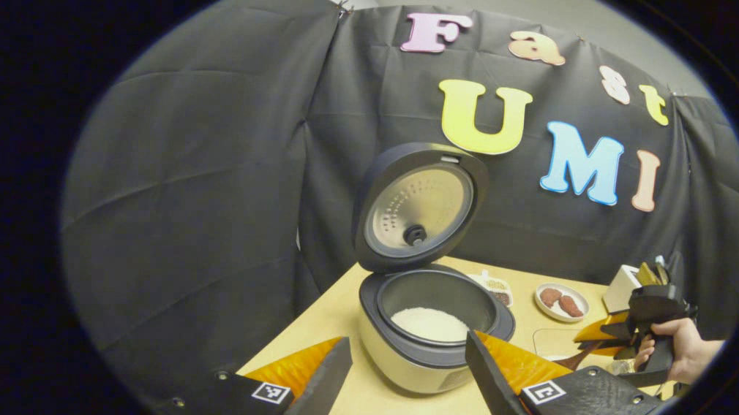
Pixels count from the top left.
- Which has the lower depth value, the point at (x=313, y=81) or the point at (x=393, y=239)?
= point at (x=393, y=239)
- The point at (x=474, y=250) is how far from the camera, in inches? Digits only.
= 33.8
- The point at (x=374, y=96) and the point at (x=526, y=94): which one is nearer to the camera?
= point at (x=526, y=94)
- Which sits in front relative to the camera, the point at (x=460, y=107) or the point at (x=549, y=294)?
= point at (x=549, y=294)
